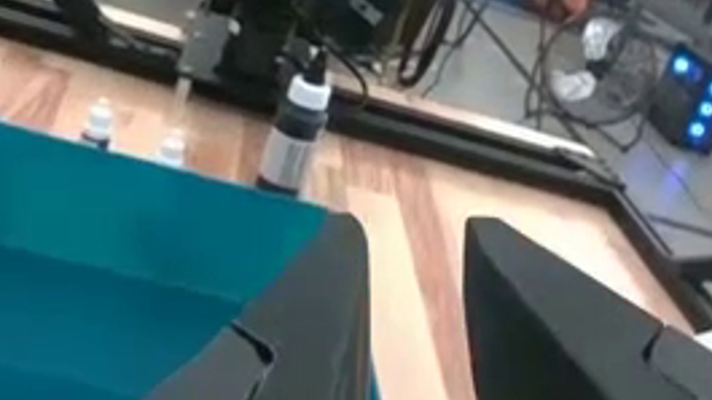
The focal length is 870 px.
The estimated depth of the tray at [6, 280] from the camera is 44.7 cm.
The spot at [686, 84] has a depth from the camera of 411.0 cm.
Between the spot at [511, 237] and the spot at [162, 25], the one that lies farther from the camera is the spot at [162, 25].
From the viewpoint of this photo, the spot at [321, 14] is 58.1 cm away.
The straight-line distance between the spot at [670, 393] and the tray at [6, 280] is 43.1 cm.
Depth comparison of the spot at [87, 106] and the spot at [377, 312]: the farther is the spot at [87, 106].
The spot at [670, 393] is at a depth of 6.6 cm.
